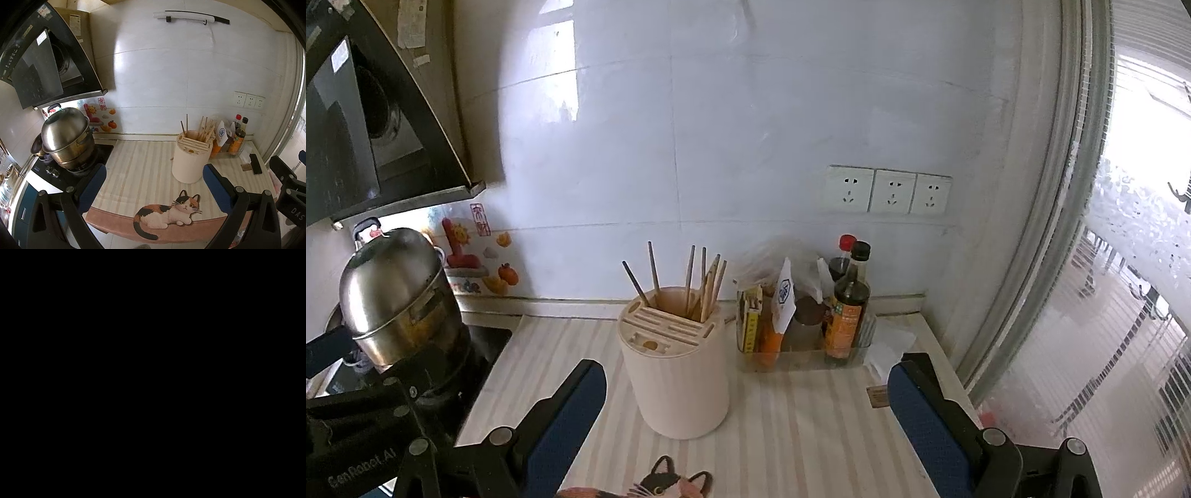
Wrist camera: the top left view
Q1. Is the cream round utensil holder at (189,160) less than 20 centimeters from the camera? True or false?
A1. False

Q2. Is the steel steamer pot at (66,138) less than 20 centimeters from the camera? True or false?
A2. False

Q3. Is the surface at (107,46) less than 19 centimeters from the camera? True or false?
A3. False

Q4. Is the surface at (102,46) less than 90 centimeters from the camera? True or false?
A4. True

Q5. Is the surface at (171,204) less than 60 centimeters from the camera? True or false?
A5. True

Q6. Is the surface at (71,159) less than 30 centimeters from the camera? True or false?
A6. False

